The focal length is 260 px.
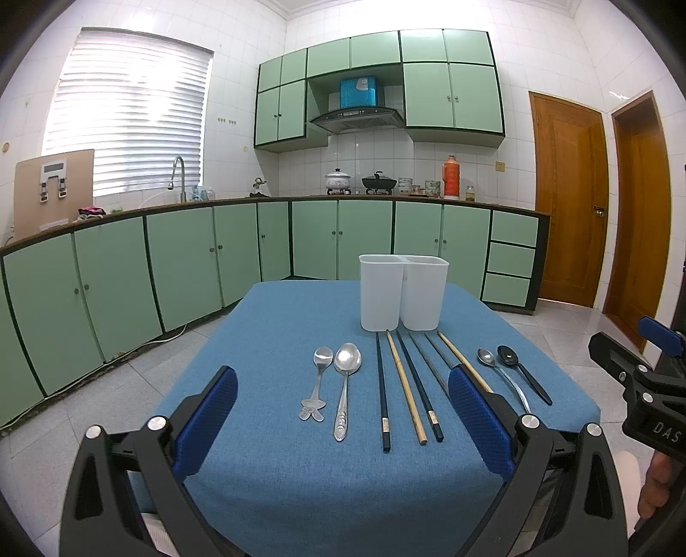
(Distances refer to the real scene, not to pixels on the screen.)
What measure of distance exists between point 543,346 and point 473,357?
1.37 m

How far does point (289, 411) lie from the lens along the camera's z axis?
26.6 cm

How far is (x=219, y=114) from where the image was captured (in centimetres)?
178.9

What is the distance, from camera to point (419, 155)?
6.919ft

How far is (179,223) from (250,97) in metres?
1.78

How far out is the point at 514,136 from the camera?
1.67m

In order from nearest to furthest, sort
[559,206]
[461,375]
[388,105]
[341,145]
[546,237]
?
[461,375] < [546,237] < [559,206] < [388,105] < [341,145]

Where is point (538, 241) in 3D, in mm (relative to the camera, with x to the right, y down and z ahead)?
(1393, -363, 1466)

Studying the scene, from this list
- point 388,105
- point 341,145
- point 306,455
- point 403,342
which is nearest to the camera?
point 306,455

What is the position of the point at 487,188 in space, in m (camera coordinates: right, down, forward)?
(1.288, -0.919, 1.956)

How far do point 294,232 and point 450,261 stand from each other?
1.34 metres

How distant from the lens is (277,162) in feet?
8.74

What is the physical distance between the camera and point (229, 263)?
167.0cm

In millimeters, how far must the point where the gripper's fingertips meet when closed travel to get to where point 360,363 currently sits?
221

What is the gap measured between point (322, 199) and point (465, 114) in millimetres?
1362

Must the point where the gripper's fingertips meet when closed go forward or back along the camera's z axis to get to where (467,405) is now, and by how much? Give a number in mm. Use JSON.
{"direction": "back", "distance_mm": 42}

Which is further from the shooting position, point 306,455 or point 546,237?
point 546,237

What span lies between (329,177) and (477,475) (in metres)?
2.35

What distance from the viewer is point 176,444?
0.06 m

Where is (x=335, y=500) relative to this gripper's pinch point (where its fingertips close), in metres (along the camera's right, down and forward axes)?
(-0.006, 0.134, 0.034)

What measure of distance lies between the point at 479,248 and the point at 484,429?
189.8 cm

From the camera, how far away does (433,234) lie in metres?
1.80

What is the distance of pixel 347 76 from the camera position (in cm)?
179.7

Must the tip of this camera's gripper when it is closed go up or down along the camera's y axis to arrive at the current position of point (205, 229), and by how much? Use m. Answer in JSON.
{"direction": "up", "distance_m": 0.417}

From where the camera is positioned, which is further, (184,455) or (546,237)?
(546,237)

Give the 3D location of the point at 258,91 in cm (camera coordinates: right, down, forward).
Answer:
(-87.7, -209.7, 204.7)

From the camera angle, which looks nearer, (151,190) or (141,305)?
(141,305)
